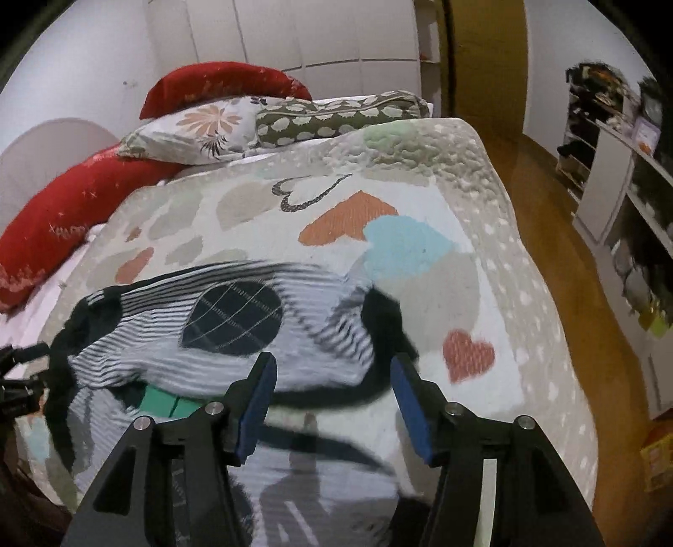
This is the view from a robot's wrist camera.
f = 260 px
Distance from the point at (187, 216) to the point at (320, 475) (centimetres)? Answer in a sentence.
=> The actual distance between the point at (320, 475) and the point at (187, 216) is close to 43.9 centimeters.
Please determine how far apart the point at (277, 427) and the point at (221, 177) are. (in centimetres) Answer in a sentence.
=> As the crow flies, the point at (277, 427) to the point at (221, 177) is 49.7 centimeters.
The point at (277, 427) vs the point at (188, 213), which is nearer the lens? Answer in a sentence.
=> Between the point at (277, 427) and the point at (188, 213), the one closer to the camera is the point at (277, 427).
Camera-wise, the point at (132, 241) or the point at (320, 475), which is closer? Answer in a sentence.
=> Between the point at (132, 241) and the point at (320, 475), the one that comes first in depth is the point at (320, 475).
Where along the depth axis is the point at (239, 489), counting from the camera (centimetres)? Answer in a sentence.
=> In this image, the depth of the point at (239, 489) is roughly 13.4 centimeters.
